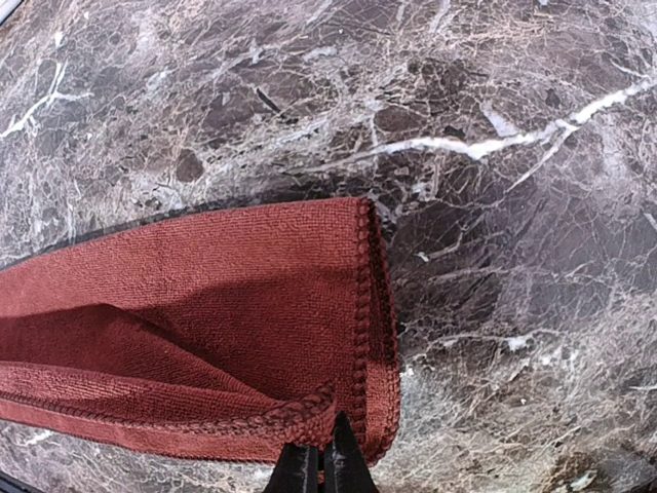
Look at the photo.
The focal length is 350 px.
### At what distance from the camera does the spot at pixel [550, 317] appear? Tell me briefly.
Somewhere near 13.0 cm.

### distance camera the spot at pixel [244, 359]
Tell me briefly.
I'd say 14.7 cm.

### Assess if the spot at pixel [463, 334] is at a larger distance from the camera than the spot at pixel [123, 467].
no

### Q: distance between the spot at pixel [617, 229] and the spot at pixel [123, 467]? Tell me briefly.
About 32.7 cm apart.

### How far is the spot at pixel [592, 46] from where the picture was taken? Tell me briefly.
The spot at pixel [592, 46] sits about 11.4 cm away.

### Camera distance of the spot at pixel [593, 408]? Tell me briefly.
The spot at pixel [593, 408] sits about 12.6 cm away.

